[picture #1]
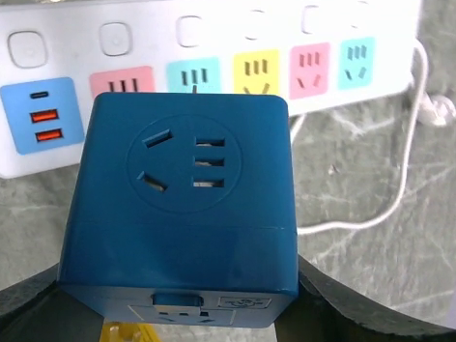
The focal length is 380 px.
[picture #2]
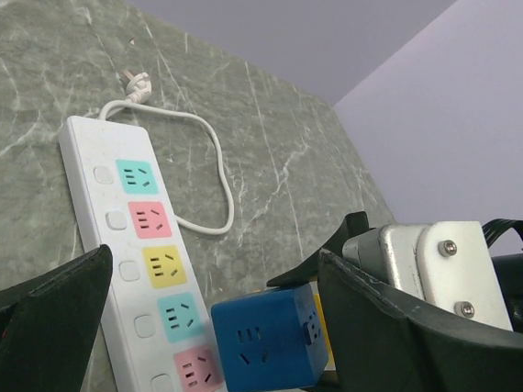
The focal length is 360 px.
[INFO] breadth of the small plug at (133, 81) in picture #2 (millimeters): 29
